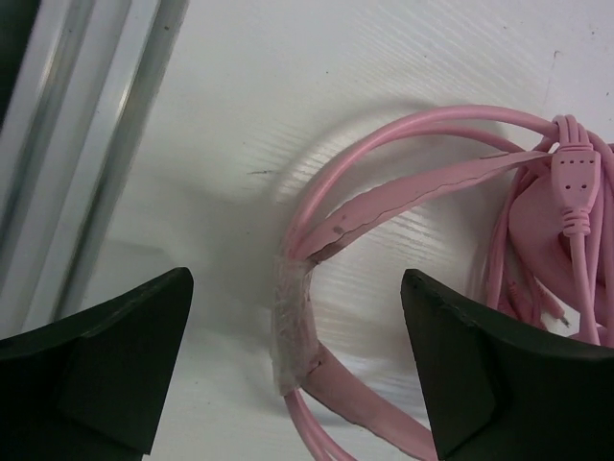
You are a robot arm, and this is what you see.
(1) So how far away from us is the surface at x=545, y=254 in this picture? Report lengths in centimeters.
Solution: Approx. 17.7 cm
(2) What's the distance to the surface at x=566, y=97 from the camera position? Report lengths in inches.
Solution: Approx. 8.1 in
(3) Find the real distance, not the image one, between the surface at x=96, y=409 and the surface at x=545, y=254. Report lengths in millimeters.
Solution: Approx. 188 mm
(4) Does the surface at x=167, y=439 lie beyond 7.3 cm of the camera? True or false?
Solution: True
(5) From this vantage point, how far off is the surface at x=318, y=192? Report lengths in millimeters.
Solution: Approx. 166 mm
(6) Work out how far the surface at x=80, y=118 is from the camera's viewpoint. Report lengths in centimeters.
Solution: Approx. 14.8 cm
